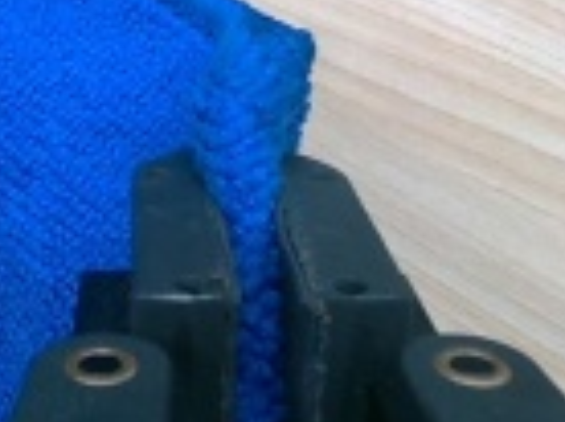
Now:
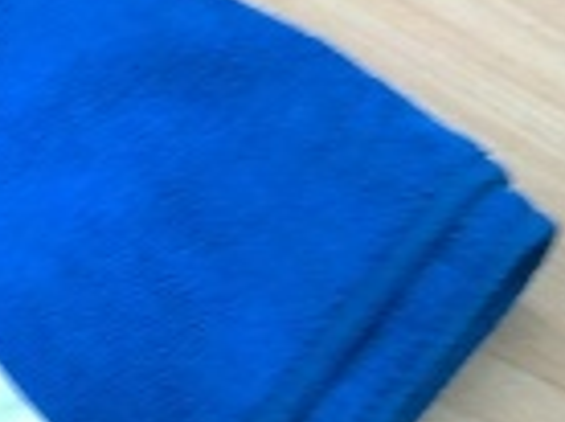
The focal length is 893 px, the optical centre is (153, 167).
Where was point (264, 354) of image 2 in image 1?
out of view
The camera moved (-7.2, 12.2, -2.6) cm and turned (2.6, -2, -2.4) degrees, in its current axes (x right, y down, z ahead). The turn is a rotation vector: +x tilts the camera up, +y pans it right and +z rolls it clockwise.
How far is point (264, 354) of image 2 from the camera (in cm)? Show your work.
In image 1: out of view, so can't triangulate
Depth by eye ≈ 14.9 cm
